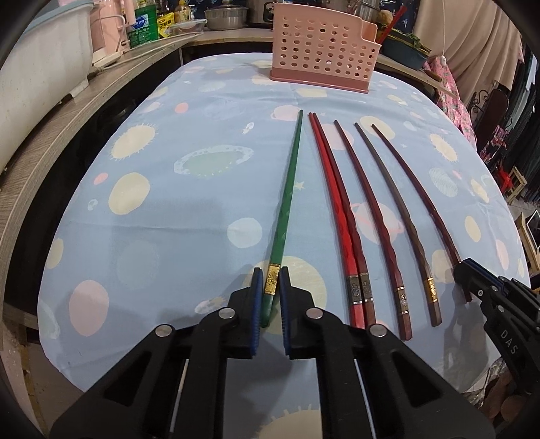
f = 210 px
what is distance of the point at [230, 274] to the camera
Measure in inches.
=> 5.1 inches
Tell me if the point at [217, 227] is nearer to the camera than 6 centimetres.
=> No
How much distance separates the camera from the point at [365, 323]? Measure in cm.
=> 11.1 centimetres
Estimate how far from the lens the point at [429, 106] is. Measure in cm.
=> 34.1 centimetres
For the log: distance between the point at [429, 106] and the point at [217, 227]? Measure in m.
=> 0.548 metres
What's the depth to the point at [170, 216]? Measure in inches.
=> 5.8 inches
